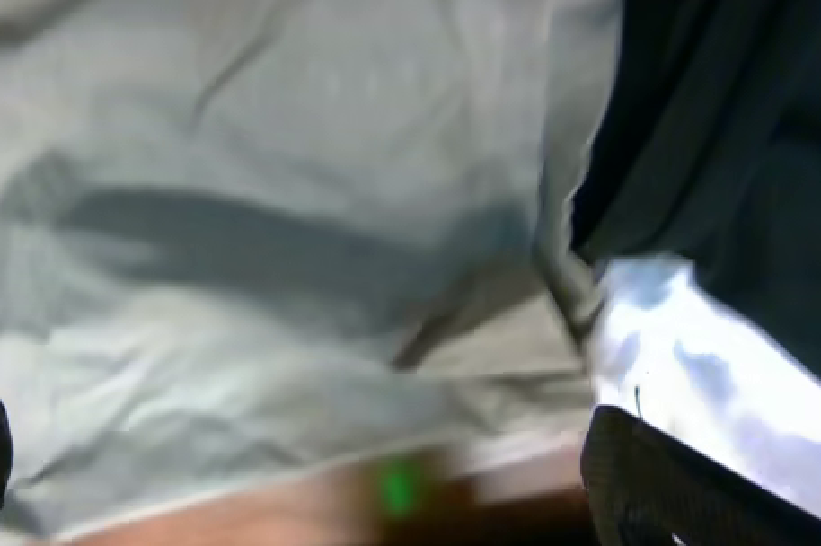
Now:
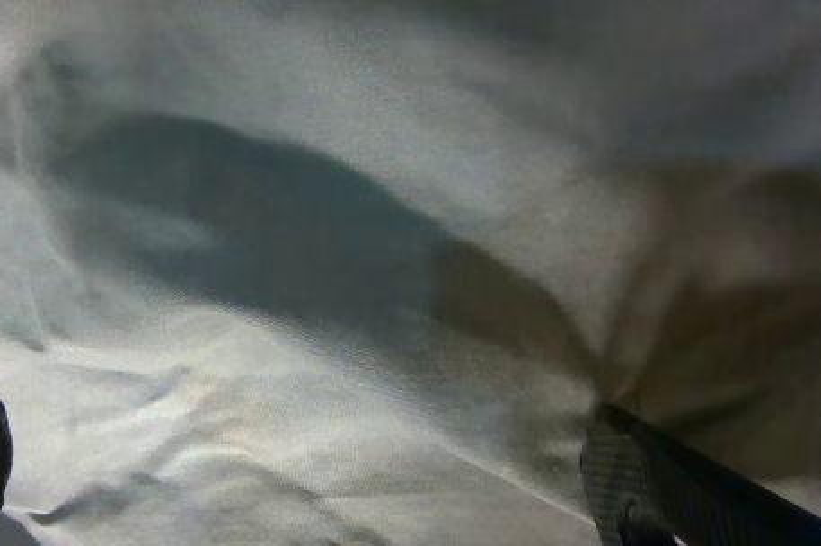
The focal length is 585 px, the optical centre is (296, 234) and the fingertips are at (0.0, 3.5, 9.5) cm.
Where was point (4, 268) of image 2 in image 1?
[19, 287]
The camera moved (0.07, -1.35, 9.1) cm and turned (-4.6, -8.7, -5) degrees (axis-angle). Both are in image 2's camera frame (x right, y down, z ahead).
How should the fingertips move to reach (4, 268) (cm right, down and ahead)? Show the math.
Same point in image 1: (19, 287)
Lens distortion: small
Corrected for the turn = (19, 287) rotated by (4.6, 8.7, 5) degrees = (120, 219)
Shift in x = 120 − 4 = 116 px
Pixels from centre = 120 − 296 = -176 px
Depth = (focal length × move right − pixels from centre × move ahead) ÷ shift = (585 × 0.07 − (-176) × 9.1) ÷ 116 = (40.95 − (-1601.6)) ÷ 116 = 1642.55 ÷ 116 = 14.2 cm
Right of the camera = (x − centre x) × depth ÷ focal length = (4 − 296) × 14.2 ÷ 585 = -7.1 cm
Down from the camera = (y − centre y) × depth ÷ focal length = (268 − 234) × 14.2 ÷ 585 = 0.8 cm
Offset = (right, down, depth) − fingertips = (-7.1, 0.8, 14.2) − (0.0, 3.5, 9.5) = (-7.1, -2.7, 4.7) cm
Between the fingers? no
